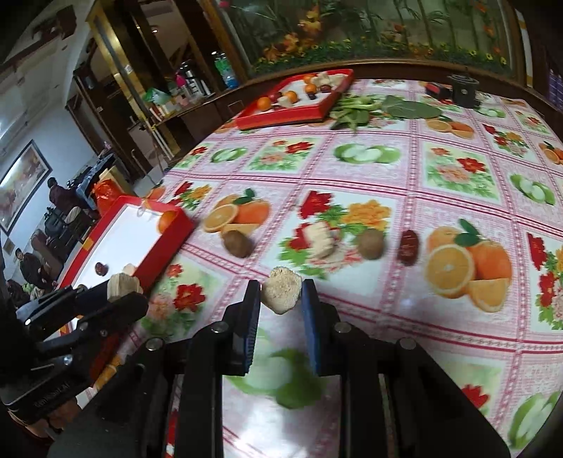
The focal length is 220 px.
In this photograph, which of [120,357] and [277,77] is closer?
[120,357]

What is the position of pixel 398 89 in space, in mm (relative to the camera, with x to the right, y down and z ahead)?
(272, -324, 356)

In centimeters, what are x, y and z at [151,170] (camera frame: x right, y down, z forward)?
(-215.7, -104.7, 311.9)

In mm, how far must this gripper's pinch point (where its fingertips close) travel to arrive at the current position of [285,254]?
60

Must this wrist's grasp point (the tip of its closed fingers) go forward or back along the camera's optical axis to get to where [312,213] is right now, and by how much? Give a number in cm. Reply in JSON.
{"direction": "forward", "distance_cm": 7.7}

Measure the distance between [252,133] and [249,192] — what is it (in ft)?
0.664

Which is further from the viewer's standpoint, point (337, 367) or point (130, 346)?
point (130, 346)

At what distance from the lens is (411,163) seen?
0.203 metres

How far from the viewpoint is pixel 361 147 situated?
25.0 centimetres

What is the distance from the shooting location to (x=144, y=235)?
0.278m

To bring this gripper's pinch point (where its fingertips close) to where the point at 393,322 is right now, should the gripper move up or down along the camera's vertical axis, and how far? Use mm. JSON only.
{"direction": "down", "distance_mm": 22}

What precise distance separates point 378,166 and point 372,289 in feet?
0.472

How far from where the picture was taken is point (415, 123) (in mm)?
252

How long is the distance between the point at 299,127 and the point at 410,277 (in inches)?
12.34

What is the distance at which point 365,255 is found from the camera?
0.498 ft

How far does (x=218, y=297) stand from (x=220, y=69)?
153.8 centimetres

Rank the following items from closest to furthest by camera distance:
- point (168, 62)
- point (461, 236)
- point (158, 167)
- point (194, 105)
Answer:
point (461, 236) → point (194, 105) → point (168, 62) → point (158, 167)

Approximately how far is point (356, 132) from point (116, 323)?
34.7cm

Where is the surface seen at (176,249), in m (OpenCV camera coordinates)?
(-0.120, 0.020, 0.235)

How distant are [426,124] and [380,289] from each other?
0.905 ft

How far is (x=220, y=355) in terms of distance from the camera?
0.069m

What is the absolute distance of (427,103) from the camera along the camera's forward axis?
0.291 metres

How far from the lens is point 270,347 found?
137 mm

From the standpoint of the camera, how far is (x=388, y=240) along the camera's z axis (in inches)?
6.26

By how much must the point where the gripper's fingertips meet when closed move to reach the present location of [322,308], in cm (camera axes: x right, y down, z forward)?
(1.9, -0.2, -3.5)

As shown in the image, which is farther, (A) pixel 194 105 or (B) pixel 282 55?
(A) pixel 194 105

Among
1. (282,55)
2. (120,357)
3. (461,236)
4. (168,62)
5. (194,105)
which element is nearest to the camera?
(461,236)
